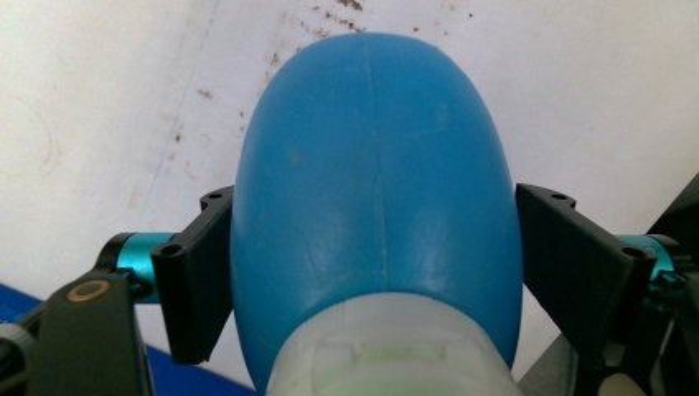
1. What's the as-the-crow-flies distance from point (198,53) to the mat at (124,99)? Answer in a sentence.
A string stretched from point (198,53) to the mat at (124,99) would measure 5.3 cm.
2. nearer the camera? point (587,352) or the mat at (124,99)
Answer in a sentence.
Of point (587,352) and the mat at (124,99), the one in front from the camera's view is point (587,352).
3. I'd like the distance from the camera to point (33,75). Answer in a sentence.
Seen from the camera, point (33,75) lies at a depth of 20.3 cm.
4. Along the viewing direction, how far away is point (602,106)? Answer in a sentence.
Point (602,106) lies at roughly 21.3 cm from the camera.
